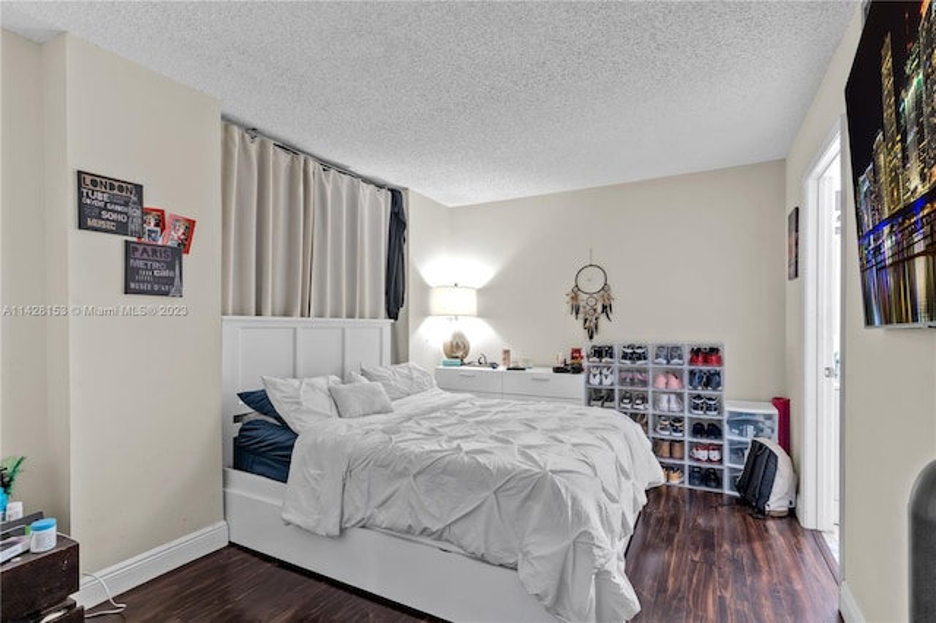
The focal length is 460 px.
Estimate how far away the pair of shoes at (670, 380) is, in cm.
390.0
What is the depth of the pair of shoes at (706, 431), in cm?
371.5
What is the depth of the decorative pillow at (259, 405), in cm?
286.9
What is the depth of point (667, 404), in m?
3.859
